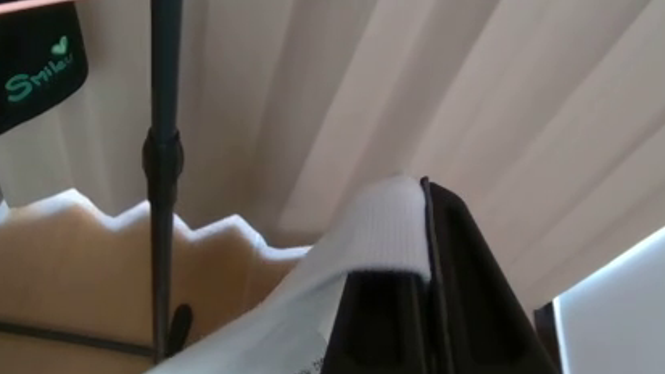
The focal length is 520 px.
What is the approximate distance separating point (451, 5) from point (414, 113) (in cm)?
22.6

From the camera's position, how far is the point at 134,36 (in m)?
0.93

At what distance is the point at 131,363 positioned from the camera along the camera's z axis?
1156mm

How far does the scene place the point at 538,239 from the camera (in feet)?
4.04

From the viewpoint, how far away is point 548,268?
133.9 cm

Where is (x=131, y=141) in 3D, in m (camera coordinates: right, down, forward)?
(-0.413, -0.093, 1.128)

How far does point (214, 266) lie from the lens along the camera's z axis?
52.77 inches

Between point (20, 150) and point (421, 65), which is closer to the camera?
point (421, 65)

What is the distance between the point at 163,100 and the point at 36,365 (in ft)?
3.10

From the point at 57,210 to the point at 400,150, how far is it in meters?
0.85

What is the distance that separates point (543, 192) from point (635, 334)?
421 mm

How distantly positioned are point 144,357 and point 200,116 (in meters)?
0.56

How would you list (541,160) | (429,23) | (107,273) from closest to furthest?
1. (429,23)
2. (541,160)
3. (107,273)

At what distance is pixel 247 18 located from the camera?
850 millimetres

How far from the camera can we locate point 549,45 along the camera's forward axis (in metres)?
0.80

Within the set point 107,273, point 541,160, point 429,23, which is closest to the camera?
point 429,23

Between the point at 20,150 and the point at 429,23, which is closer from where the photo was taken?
the point at 429,23

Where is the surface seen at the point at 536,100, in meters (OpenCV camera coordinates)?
(0.355, -0.149, 0.888)

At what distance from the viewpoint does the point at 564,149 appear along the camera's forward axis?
38.31 inches

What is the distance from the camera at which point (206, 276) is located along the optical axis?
1319 mm

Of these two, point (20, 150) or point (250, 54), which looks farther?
point (20, 150)

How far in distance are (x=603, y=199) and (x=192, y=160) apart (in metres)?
0.88

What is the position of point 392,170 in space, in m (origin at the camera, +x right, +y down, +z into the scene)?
(0.124, -0.034, 1.065)
